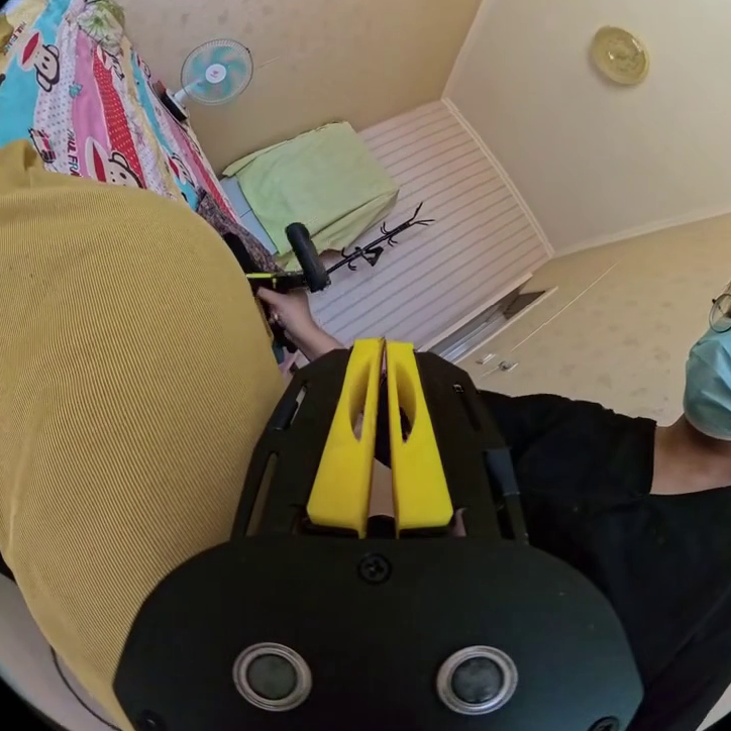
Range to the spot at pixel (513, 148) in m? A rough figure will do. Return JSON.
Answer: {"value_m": 1.9}
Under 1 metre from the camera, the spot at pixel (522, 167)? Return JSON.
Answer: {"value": false}
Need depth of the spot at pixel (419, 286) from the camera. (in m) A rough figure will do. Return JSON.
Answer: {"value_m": 2.4}
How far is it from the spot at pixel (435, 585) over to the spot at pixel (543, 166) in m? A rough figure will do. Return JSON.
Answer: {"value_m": 2.9}
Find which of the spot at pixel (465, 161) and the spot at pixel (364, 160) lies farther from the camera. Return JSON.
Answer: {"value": "spot at pixel (465, 161)"}
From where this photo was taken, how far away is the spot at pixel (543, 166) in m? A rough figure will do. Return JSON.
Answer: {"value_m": 1.7}
